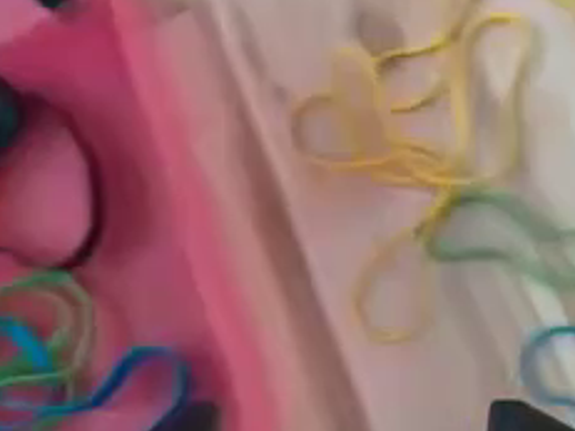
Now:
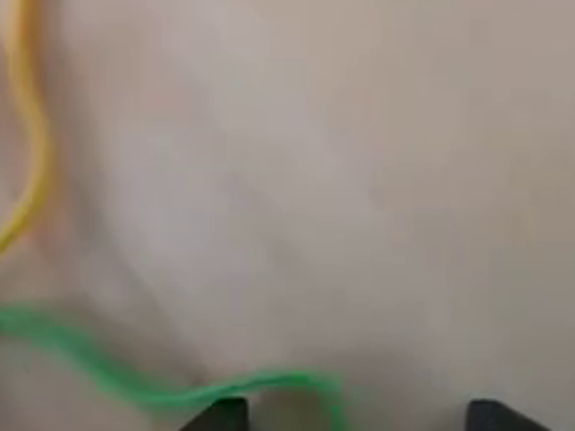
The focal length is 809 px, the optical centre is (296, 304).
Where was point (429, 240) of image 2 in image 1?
out of view
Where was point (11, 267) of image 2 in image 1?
[495, 182]
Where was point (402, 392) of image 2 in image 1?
out of view
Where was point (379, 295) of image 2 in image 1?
out of view
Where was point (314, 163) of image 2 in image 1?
out of view
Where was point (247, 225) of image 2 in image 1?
out of view
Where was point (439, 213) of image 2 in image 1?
out of view
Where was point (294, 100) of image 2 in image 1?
out of view
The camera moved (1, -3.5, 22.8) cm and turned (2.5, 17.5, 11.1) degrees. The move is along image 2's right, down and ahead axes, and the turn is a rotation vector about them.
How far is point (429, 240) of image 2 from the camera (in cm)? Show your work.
Match in image 1: out of view, so can't triangulate
Depth by eye ≈ 11.7 cm
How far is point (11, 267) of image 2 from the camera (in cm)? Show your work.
Match in image 1: (495, 182)
Lens distortion: small
Corrected for the turn = (495, 182) rotated by (-2.5, -17.5, -11.1) degrees = (222, 209)
Shift in x = 222 - 11 = 211 px
Pixels from centre = 222 - 296 = -74 px
Depth = (focal length × move right - pixels from centre × move ahead) / shift = (809 × 1 - (-74) × 22.8) / 211 = (809 - (-1687.2)) / 211 = 2496.2 / 211 = 11.8 cm
